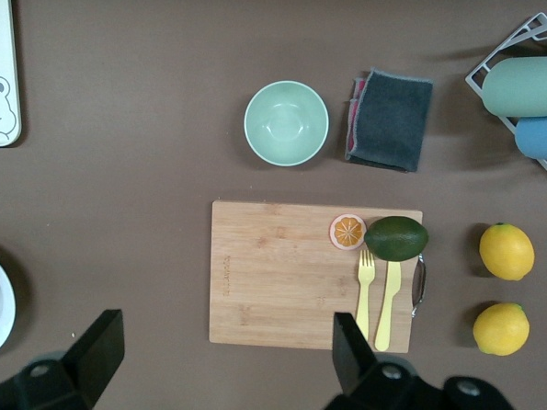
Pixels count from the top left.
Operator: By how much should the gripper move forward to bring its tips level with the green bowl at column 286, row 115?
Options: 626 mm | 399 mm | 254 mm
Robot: 399 mm
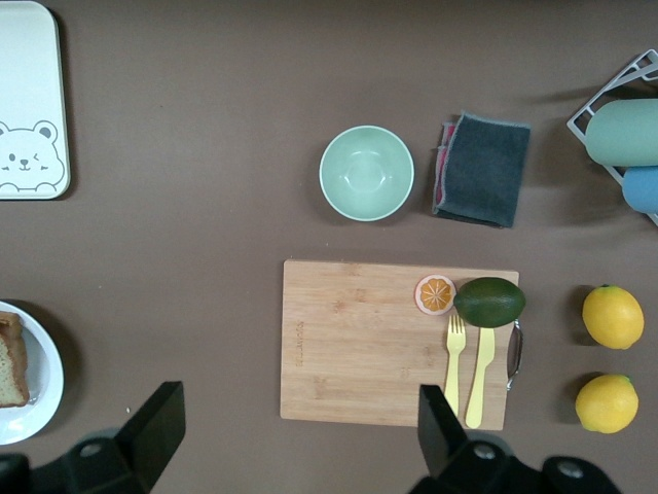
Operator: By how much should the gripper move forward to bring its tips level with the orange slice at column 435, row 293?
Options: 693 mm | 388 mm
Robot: 388 mm
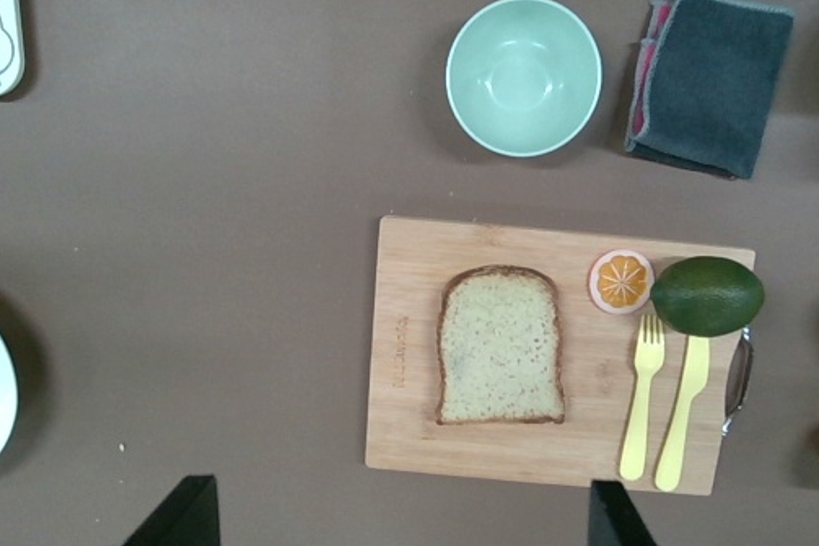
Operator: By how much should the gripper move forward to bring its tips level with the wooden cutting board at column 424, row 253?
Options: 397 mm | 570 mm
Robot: 397 mm
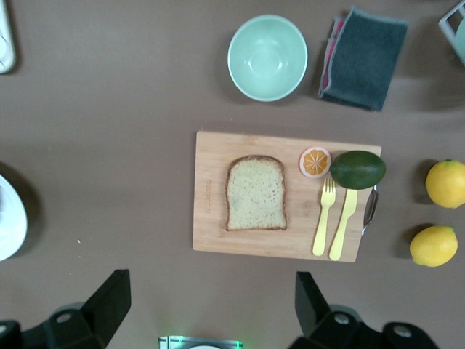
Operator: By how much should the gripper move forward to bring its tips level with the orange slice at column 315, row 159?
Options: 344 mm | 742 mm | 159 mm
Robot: 344 mm
